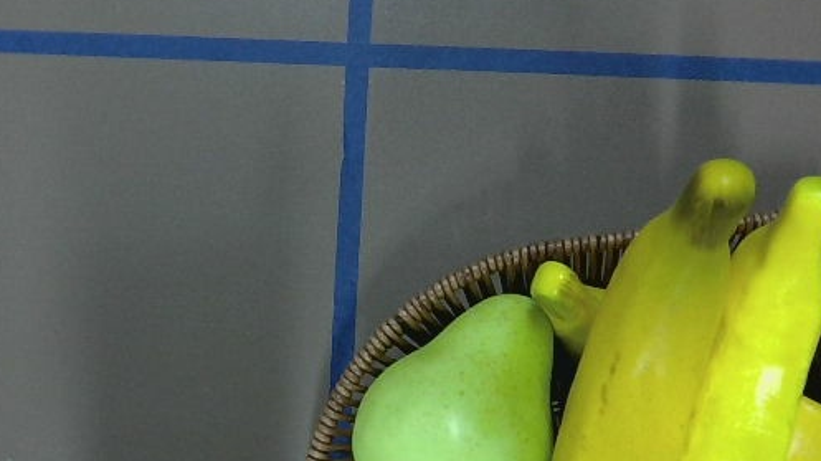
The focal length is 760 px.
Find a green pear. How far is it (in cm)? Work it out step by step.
Pixel: (453, 435)
Edges: (355, 414), (550, 414)
Size in pixels = 550 − 355 = 195 px
True size ≈ 6.8 cm
Depth = focal length × true size / size in pixels = 760 × 6.8 / 195 = 26.5 cm
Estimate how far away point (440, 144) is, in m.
0.328
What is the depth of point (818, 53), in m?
0.324
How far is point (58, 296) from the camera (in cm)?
33.3
